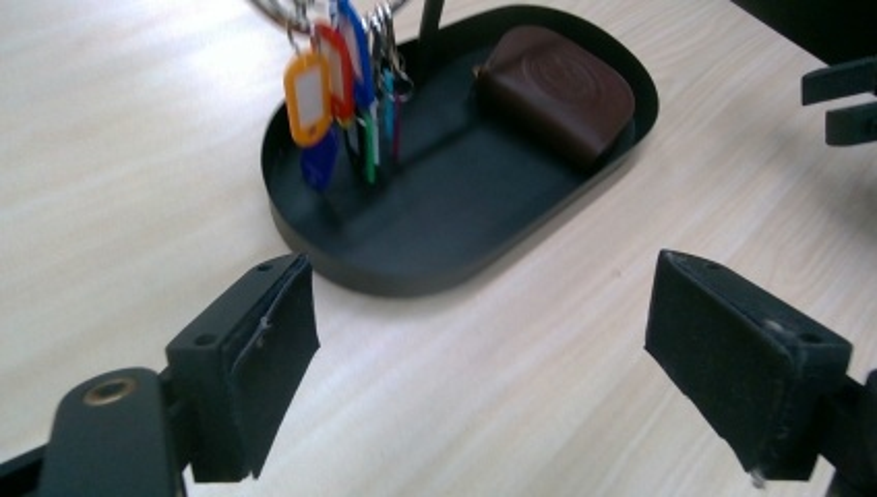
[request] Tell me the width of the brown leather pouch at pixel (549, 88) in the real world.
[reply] 10.1 centimetres
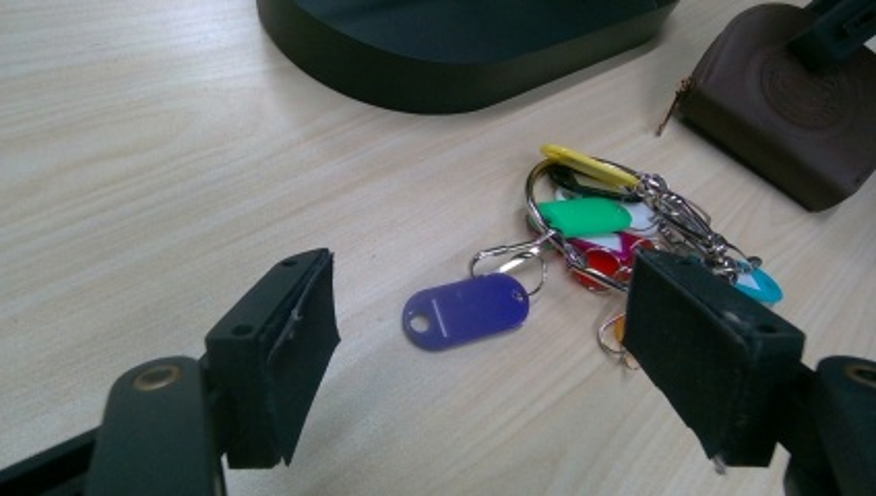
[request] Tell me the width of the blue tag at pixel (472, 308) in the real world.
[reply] 2.0 centimetres
